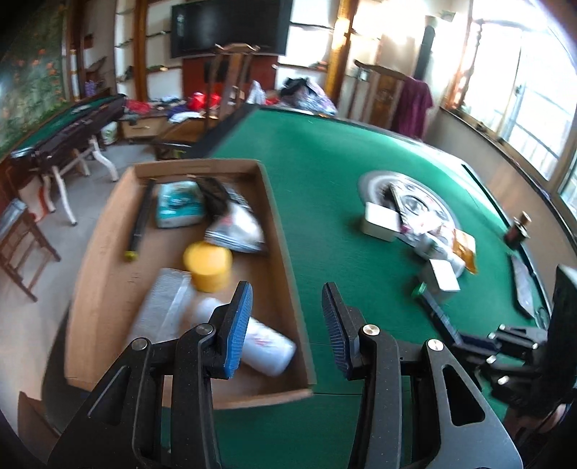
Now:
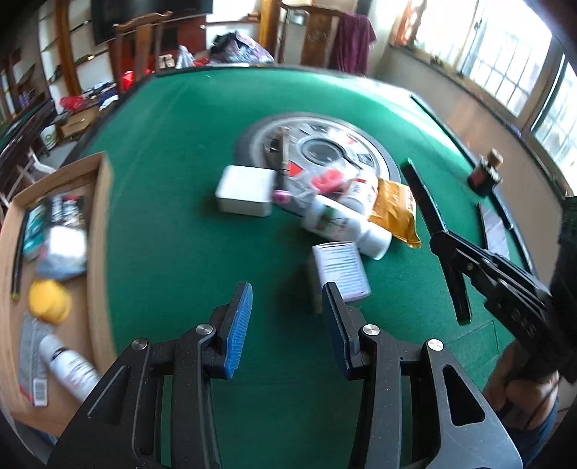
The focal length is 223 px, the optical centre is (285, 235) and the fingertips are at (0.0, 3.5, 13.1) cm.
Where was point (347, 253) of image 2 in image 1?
[446, 267]
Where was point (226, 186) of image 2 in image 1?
[371, 215]
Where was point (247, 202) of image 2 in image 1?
[385, 229]
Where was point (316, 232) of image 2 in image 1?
[424, 255]
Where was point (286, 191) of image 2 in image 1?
[409, 226]
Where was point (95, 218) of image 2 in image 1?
[271, 211]
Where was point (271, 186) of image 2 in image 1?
[398, 222]
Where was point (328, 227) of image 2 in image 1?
[431, 252]
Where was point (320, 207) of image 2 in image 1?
[428, 239]
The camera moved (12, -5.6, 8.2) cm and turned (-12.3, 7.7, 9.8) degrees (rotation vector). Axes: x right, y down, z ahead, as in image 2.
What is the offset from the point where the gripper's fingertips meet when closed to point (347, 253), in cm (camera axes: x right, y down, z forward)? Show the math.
In image 1: (446, 267)
Lens distortion: large, but it mostly cancels out here
Corrected for the turn = (446, 267) rotated by (12.3, -7.7, -9.8) degrees = (404, 195)
Parallax in y = 195 - 253 = -58 px
Pixels from centre = 195 - 235 = -40 px
Depth = (focal length * move down - pixels from centre * move ahead) / parallax = (223 * (-5.6) - (-40) * 8.2) / (-58) = (-1248.8 - (-328)) / (-58) = -920.8 / (-58) = 15.9 cm
Right of the camera ≈ 4.6 cm
Down from the camera ≈ 1.4 cm
Offset = (right, down, depth) - fingertips = (4.6, 1.4, 15.9) - (0.0, 3.5, 13.1) = (4.6, -2.1, 2.8) cm
Between the fingers? no
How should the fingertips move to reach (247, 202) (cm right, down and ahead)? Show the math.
In image 1: (385, 229)
Lens distortion: too large to triangulate
Estimated depth ≈ 19.5 cm
Right of the camera = (x - centre x) * depth / focal length = (247 - 285) * 19.5 / 223 = -3.3 cm
Down from the camera = (y - centre y) * depth / focal length = (202 - 235) * 19.5 / 223 = -2.9 cm
Offset = (right, down, depth) - fingertips = (-3.3, -2.9, 19.5) - (0.0, 3.5, 13.1) = (-3.3, -6.4, 6.4) cm
Between the fingers? no
